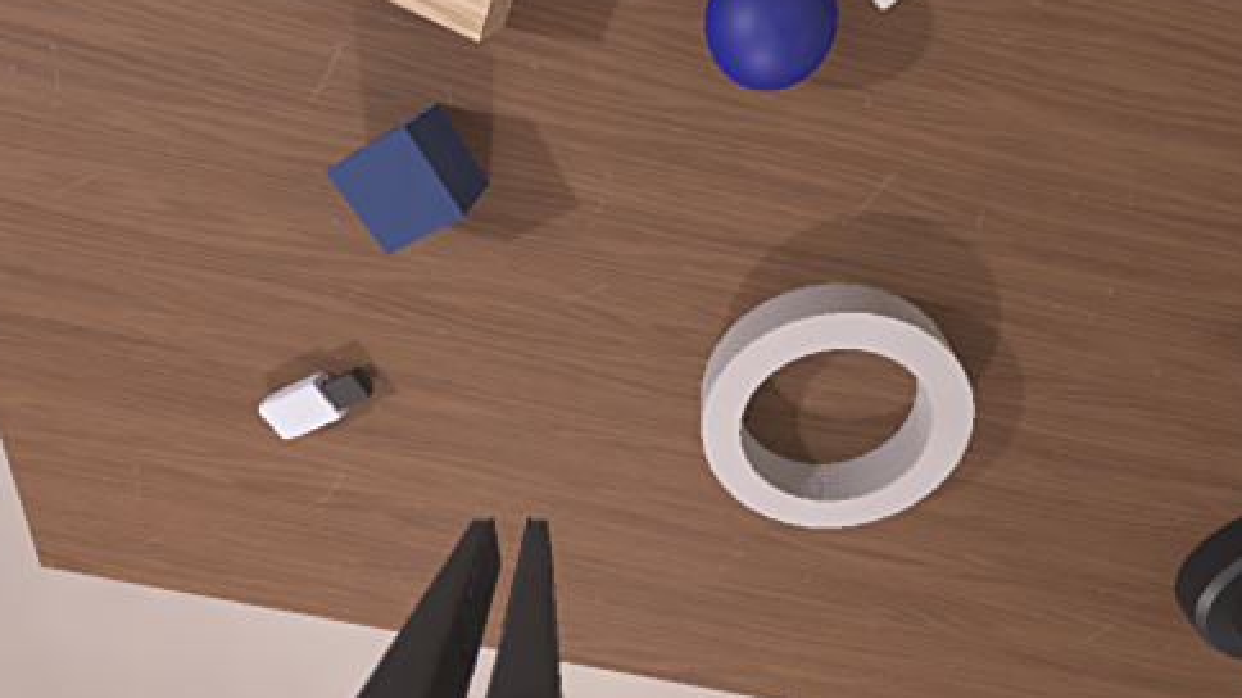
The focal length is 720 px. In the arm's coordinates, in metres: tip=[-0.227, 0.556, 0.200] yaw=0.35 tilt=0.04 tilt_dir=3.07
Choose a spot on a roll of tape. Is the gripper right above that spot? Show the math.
Roll of tape: pixel (860, 476)
Where the gripper would land: (616, 193)
Offset right in the image ≈ 0.103 m
Offset up in the image ≈ -0.123 m
Image right, in the arm's axes = (cos(yaw), sin(yaw)) = (cos(0.35), sin(0.35)) = (0.939, 0.343)
Image up, in the arm's axes = (-sin(yaw), cos(yaw)) = (-0.343, 0.939)
Move = offset right × image right + offset up × image up = 0.103 × (0.939, 0.343) + (-0.123) × (-0.343, 0.939) = (0.139, -0.080) m
Target = tip + move = (-0.227, 0.556) + (0.139, -0.080) = (-0.088, 0.476) m
Length of the move = √(0.139² + (-0.080)²) = 0.160 m
Lined up (within 0.02 m)? 0.160 ≥ 0.02, so no
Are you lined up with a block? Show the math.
Block: pixel (411, 180)
Where the gripper would land: (616, 193)
Offset right in the image ≈ -0.062 m
Offset up in the image ≈ 0.016 m
Image right, in the arm's axes = (cos(yaw), sin(yaw)) = (cos(0.35), sin(0.35)) = (0.939, 0.343)
Image up, in the arm's axes = (-sin(yaw), cos(yaw)) = (-0.343, 0.939)
Move = offset right × image right + offset up × image up = -0.062 × (0.939, 0.343) + 0.016 × (-0.343, 0.939) = (-0.064, -0.006) m
Target = tip + move = (-0.227, 0.556) + (-0.064, -0.006) = (-0.291, 0.550) m
Length of the move = √((-0.064)² + (-0.006)²) = 0.064 m
Lined up (within 0.02 m)? 0.064 ≥ 0.02, so no
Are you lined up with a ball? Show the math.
Ball: pixel (771, 19)
Where the gripper would land: (616, 193)
Offset right in the image ≈ 0.050 m
Offset up in the image ≈ 0.064 m
Image right, in the arm's axes = (cos(yaw), sin(yaw)) = (cos(0.35), sin(0.35)) = (0.939, 0.343)
Image up, in the arm's axes = (-sin(yaw), cos(yaw)) = (-0.343, 0.939)
Move = offset right × image right + offset up × image up = 0.050 × (0.939, 0.343) + 0.064 × (-0.343, 0.939) = (0.025, 0.077) m
Target = tip + move = (-0.227, 0.556) + (0.025, 0.077) = (-0.202, 0.633) m
Length of the move = √(0.025² + 0.077²) = 0.081 m
Lined up (within 0.02 m)? 0.081 ≥ 0.02, so no
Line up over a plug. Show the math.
Plug: pixel (316, 401)
Where the gripper would land: (616, 193)
Offset right in the image ≈ -0.130 m
Offset up in the image ≈ -0.089 m
Image right, in the arm's axes = (cos(yaw), sin(yaw)) = (cos(0.35), sin(0.35)) = (0.939, 0.343)
Image up, in the arm's axes = (-sin(yaw), cos(yaw)) = (-0.343, 0.939)
Move = offset right × image right + offset up × image up = -0.130 × (0.939, 0.343) + (-0.089) × (-0.343, 0.939) = (-0.092, -0.128) m
Target = tip + move = (-0.227, 0.556) + (-0.092, -0.128) = (-0.319, 0.428) m
Length of the move = √((-0.092)² + (-0.128)²) = 0.158 m
Lined up already (within 0.02 m)? 0.158 ≥ 0.02, so no
